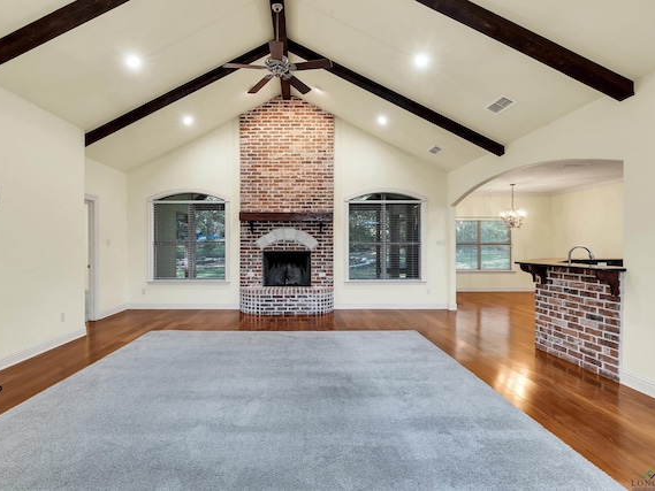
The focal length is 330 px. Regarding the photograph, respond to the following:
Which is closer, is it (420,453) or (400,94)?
(420,453)

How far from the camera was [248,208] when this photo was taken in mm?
6427

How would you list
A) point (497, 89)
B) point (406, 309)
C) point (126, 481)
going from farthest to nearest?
point (406, 309) → point (497, 89) → point (126, 481)

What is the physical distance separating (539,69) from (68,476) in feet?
15.8

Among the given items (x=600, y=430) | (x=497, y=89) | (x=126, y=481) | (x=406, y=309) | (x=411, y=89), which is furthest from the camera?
(x=406, y=309)

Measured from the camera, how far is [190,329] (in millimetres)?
4925

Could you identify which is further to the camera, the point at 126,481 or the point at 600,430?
the point at 600,430

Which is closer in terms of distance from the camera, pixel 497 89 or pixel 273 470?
pixel 273 470

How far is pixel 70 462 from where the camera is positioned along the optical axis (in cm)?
188

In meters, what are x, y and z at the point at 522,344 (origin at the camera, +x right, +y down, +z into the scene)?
(2.47, 1.26, 4.32)

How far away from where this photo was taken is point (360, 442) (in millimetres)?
2134

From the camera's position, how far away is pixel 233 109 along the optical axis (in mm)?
6119

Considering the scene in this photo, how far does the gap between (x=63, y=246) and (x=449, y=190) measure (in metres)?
6.38

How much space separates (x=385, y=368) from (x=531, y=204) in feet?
26.2

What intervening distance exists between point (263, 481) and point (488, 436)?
57.7 inches

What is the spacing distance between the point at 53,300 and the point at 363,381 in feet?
12.6

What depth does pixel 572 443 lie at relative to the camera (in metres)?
2.18

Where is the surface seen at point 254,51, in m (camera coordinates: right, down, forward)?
(-1.10, -2.94, 4.98)

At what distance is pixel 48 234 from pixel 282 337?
3134 millimetres

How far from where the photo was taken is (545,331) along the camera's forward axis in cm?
408

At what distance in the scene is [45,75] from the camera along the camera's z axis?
132 inches

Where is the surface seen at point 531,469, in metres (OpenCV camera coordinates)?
(1.14, 1.26, 1.90)

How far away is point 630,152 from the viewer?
3041 millimetres
